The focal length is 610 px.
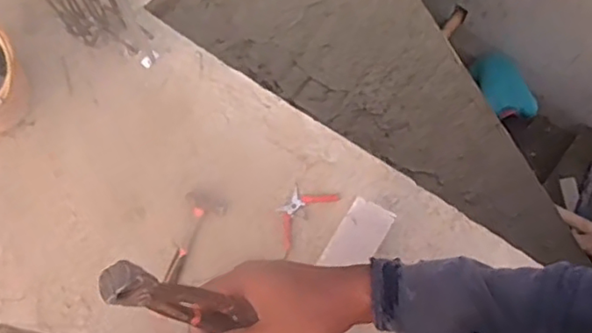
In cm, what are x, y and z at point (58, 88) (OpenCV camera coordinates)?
(-67.3, -21.6, 177.1)

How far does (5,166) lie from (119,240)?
39.0cm

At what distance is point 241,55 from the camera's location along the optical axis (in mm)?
2145

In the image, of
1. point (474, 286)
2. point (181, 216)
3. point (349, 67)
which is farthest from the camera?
point (349, 67)

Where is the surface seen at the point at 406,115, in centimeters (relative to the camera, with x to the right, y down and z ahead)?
(47.2, -21.3, 263.8)

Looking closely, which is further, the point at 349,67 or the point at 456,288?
the point at 349,67

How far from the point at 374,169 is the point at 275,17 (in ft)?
2.615

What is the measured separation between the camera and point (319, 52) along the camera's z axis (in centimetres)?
233.5

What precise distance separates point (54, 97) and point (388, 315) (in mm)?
1533

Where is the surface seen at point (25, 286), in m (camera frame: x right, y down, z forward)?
(-0.703, 0.314, 1.586)

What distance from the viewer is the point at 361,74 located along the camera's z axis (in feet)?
8.074

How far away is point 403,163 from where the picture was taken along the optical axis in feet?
8.763

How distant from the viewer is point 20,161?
1713 mm

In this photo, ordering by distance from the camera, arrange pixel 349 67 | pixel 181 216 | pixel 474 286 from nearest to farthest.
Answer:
pixel 474 286
pixel 181 216
pixel 349 67

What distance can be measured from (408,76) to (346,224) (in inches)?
52.45

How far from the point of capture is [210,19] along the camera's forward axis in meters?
2.037

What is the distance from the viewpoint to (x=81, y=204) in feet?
5.494

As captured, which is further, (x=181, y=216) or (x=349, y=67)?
(x=349, y=67)

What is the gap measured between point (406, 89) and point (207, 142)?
1200 mm

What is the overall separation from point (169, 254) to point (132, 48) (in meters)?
0.599

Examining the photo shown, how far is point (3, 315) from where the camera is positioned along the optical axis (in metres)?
1.556

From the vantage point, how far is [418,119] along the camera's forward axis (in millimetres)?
2692
